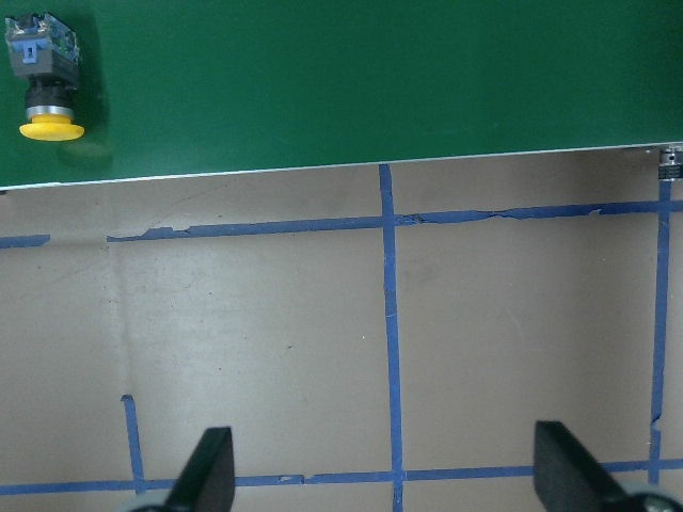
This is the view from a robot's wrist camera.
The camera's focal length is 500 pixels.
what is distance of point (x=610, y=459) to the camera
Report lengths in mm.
459 mm or so.

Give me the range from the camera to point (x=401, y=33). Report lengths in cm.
About 34.2 cm.

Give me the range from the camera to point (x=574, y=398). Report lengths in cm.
About 45.1 cm.

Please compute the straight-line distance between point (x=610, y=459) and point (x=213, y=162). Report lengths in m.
They're about 0.439 m apart.

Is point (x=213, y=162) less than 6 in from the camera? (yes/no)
No.

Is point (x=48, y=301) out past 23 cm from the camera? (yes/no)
Yes.

